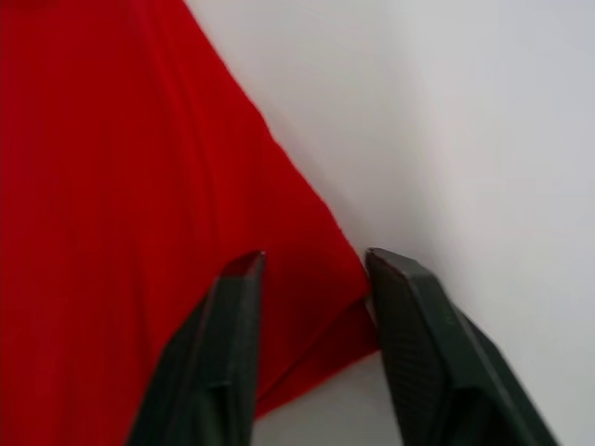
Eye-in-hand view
- which farther the point at (x=470, y=344) or the point at (x=262, y=315): The point at (x=262, y=315).
- closer: the point at (x=433, y=278) or the point at (x=363, y=215): The point at (x=433, y=278).
- the point at (x=234, y=158) to the point at (x=470, y=344) dist: 0.079 metres.
- farther one between the point at (x=245, y=271) and the point at (x=234, y=158): The point at (x=234, y=158).
- depth to the point at (x=314, y=115): 0.112 metres.
- Distance (the point at (x=262, y=315), the point at (x=314, y=115)): 0.061 metres.
